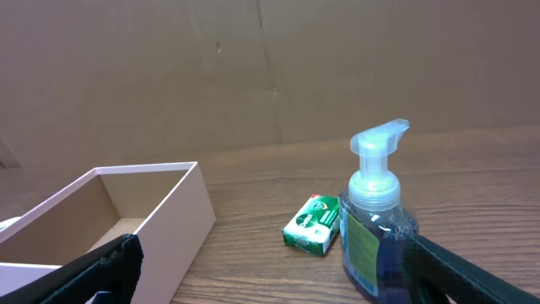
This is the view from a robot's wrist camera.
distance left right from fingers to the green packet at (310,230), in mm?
50 mm to the right.

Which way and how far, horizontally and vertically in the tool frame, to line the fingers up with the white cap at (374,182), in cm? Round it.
9 cm to the right / 4 cm down.

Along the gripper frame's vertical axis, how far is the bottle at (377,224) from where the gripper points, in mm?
74 mm down.

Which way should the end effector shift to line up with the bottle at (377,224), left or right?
Right.

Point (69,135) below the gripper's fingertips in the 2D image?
No.

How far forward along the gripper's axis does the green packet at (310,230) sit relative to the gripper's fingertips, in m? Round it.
0.19 m.

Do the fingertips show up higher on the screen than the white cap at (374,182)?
No.

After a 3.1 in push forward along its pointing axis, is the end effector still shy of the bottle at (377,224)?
Yes.

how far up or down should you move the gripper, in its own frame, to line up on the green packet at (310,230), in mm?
155 mm down.

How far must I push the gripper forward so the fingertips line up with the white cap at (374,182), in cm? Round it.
12 cm.

